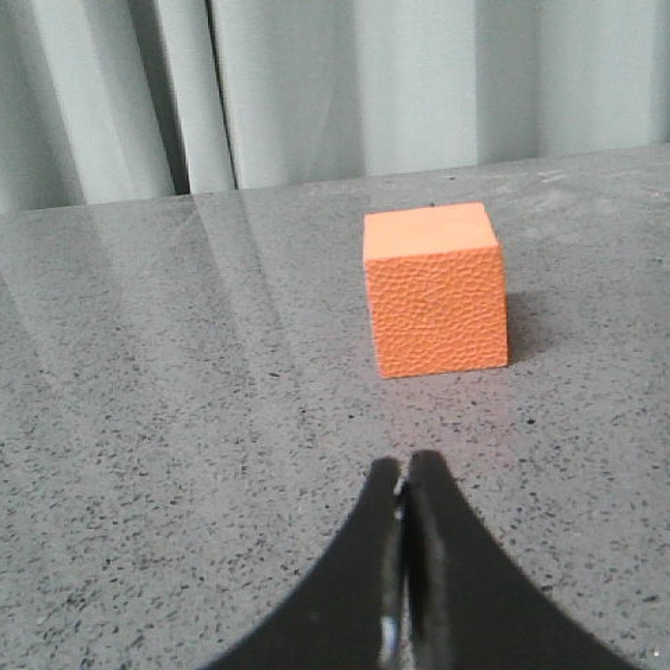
- Estimate the distance between the camera and the orange cube. I need it in mm. Leave out the unit.
= 287
- Can I get the width of the orange cube, in mm? Leave out the unit.
= 59
